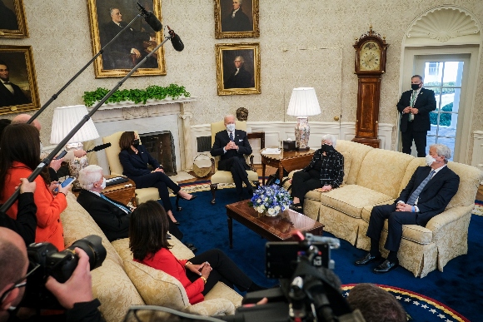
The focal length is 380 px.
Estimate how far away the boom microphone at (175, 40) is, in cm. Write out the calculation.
Edges: (168, 25), (181, 51)
Actual size across the line of sight ≈ 23.6 cm
Size in the image = √((181 - 168)² + (51 - 25)²) = 29 px
Depth = focal length × actual size / size in the image = 380 × 23.6 / 29 = 309.2 cm
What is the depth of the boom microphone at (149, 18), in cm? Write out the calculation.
Edges: (137, 2), (160, 30)
Actual size across the line of sight ≈ 27.8 cm
Size in the image = √((160 - 137)² + (30 - 2)²) = 36 px
Depth = focal length × actual size / size in the image = 380 × 27.8 / 36 = 293.4 cm
